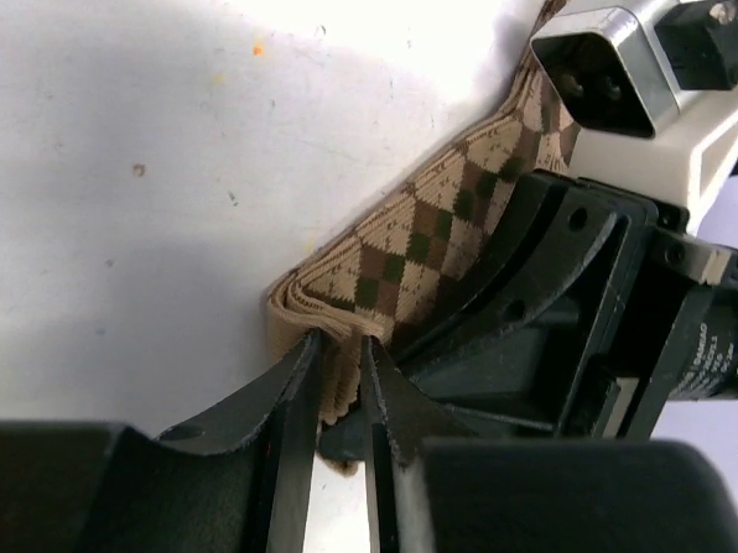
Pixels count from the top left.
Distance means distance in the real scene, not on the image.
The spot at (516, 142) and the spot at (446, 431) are 15.2 cm apart.
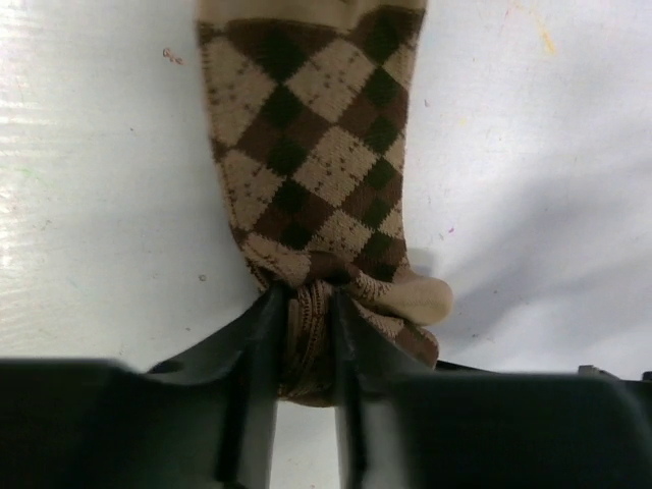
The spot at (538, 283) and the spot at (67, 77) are 27.2 cm apart.
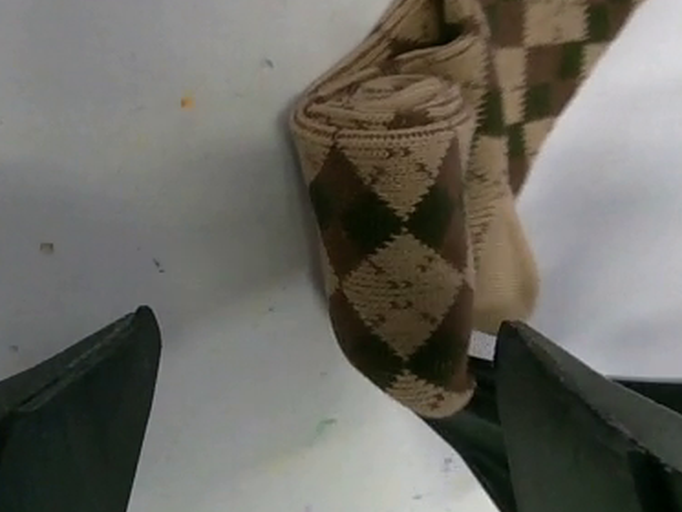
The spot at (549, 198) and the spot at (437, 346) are 10.3 cm apart.
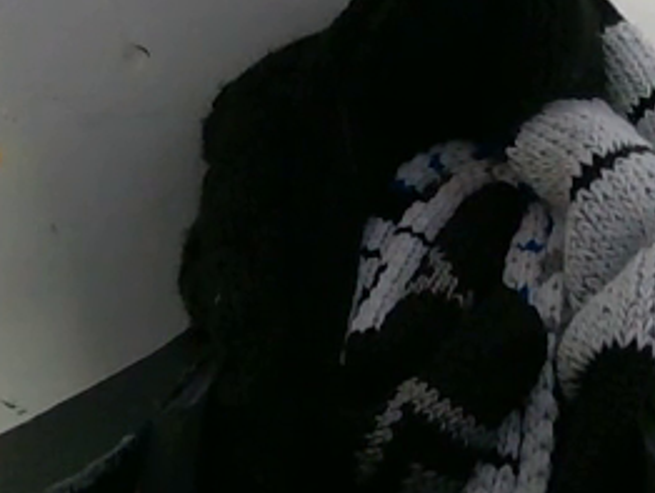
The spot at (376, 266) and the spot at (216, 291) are 1.8 cm apart.
